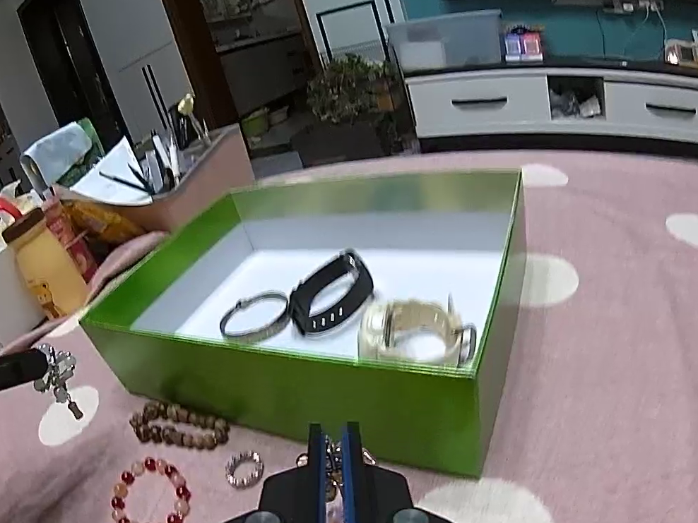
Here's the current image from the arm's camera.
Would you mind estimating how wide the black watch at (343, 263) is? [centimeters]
6.6
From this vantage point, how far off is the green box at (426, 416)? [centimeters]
17.4
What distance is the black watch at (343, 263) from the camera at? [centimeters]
34.2
